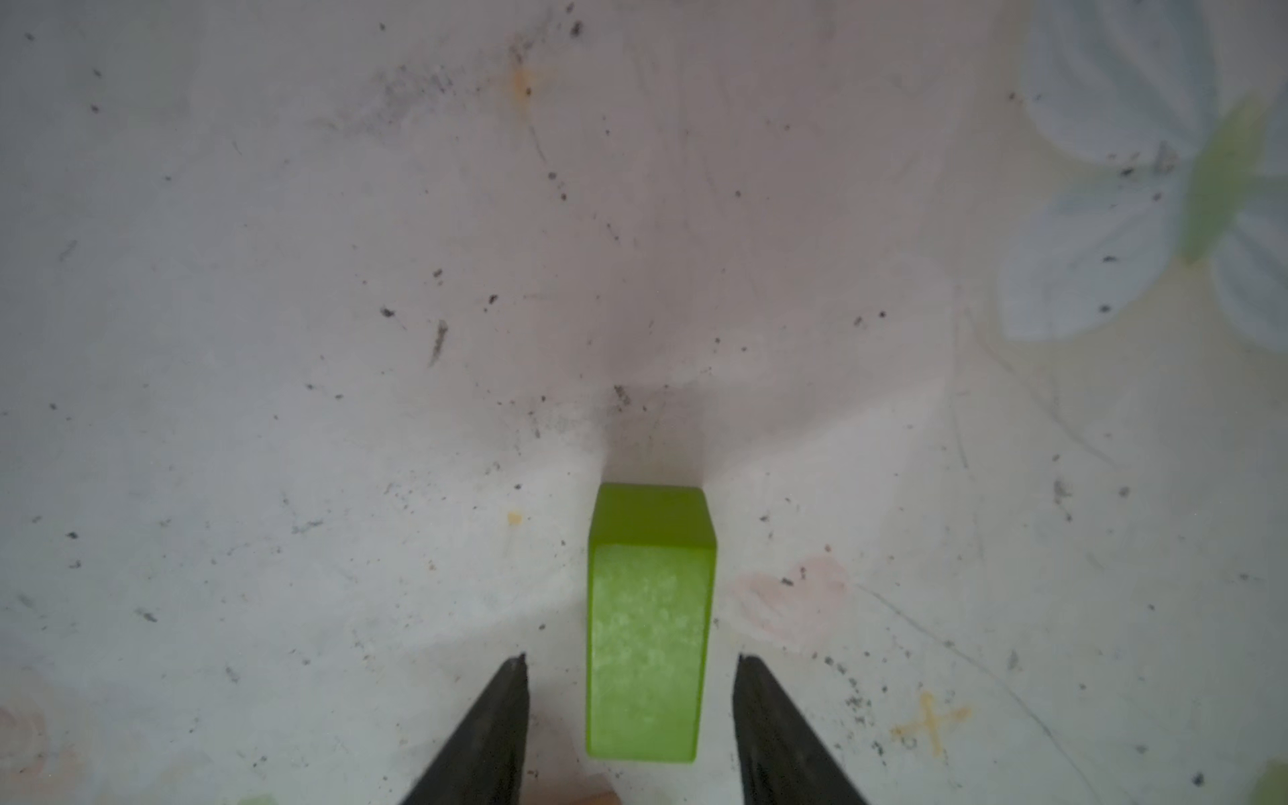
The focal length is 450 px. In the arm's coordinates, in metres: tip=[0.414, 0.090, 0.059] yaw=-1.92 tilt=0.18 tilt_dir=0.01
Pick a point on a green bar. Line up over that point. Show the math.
Green bar: at (648, 621)
Where the gripper would land: (629, 638)
Offset right in the image ~ 0.005 m
Offset up in the image ~ 0.005 m
Image right, in the arm's axes = (cos(yaw), sin(yaw)) = (cos(-1.92), sin(-1.92)) = (-0.342, -0.940)
Image up, in the arm's axes = (-sin(yaw), cos(yaw)) = (0.940, -0.342)
Move = offset right * image right + offset up * image up = 0.005 * (-0.342, -0.940) + 0.005 * (0.940, -0.342) = (0.003, -0.006) m
Target = tip + move = (0.414, 0.090) + (0.003, -0.006) = (0.417, 0.084) m
Length of the move = sqrt(0.003**2 + (-0.006)**2) = 0.007 m
Lined up to begin with (within 0.02 m)? 0.007 < 0.02, so yes
